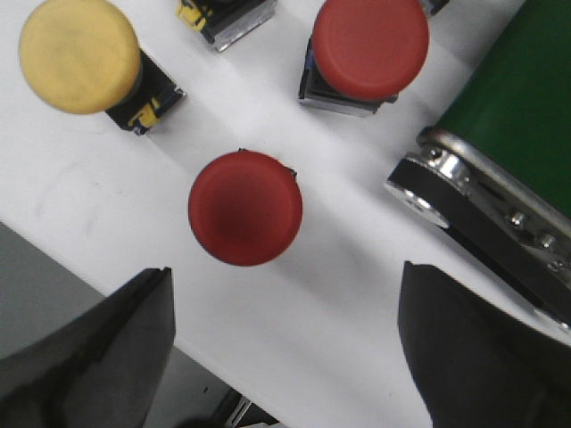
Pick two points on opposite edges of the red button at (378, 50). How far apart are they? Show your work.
True size ≈ 3.7 cm
Edge pixels: (314, 50), (426, 50)
Size in pixels = 426 - 314 = 112 px
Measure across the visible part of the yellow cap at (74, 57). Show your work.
True size ≈ 3.7 cm
Edge pixels: (20, 57), (139, 57)
Size in pixels = 139 - 20 = 119 px
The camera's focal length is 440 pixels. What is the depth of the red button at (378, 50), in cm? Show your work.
Distance from the camera = focal length * true size / size in pixels = 440 * 3.7 / 112 = 14.5 cm
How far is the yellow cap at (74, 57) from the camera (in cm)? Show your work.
Distance from the camera = focal length * true size / size in pixels = 440 * 3.7 / 119 = 13.7 cm
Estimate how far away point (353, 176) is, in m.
0.219
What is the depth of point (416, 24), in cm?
14.2
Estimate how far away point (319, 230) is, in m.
0.221
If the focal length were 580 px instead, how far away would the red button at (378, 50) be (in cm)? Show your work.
Distance from the camera = focal length * true size / size in pixels = 580 * 3.7 / 112 = 19.2 cm
